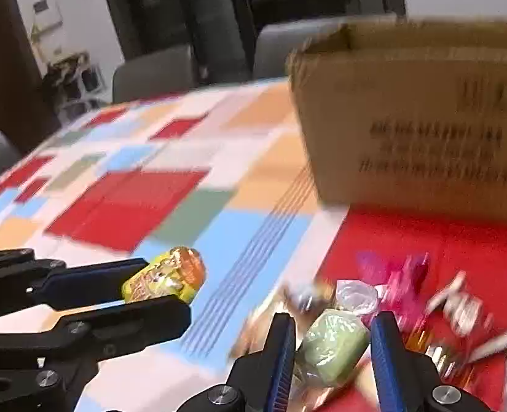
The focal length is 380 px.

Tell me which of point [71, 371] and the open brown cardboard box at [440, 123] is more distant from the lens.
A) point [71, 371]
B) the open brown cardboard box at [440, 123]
B
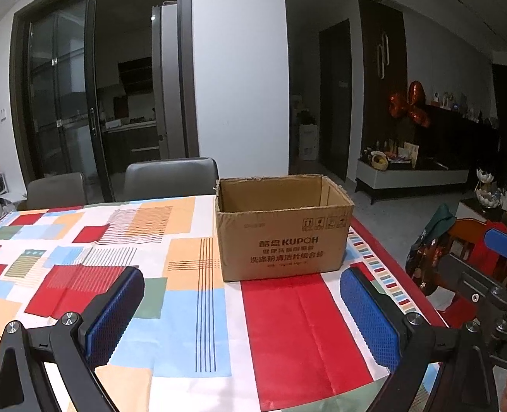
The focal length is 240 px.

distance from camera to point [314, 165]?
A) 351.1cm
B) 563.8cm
A
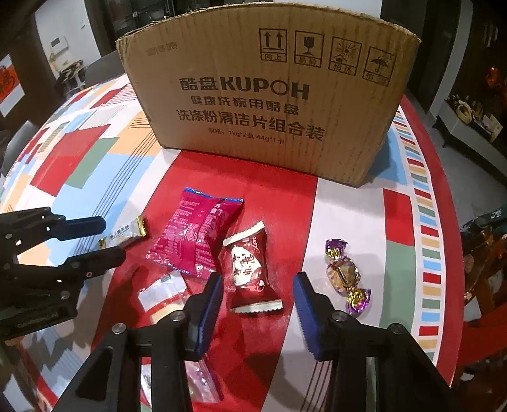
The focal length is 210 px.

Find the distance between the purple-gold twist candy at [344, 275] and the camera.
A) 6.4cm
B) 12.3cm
B
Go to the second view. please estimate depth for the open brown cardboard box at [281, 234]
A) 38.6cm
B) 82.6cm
A
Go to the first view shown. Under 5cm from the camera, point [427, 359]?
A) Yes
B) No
B
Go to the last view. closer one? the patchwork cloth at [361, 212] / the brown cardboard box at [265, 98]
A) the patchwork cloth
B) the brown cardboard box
B
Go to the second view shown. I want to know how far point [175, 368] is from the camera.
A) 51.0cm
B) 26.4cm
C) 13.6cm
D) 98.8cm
B
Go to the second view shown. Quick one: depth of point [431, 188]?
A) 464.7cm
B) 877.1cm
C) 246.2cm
C
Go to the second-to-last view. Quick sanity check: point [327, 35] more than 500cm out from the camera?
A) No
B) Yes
A
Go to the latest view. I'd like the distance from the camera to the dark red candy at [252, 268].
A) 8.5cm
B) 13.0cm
B
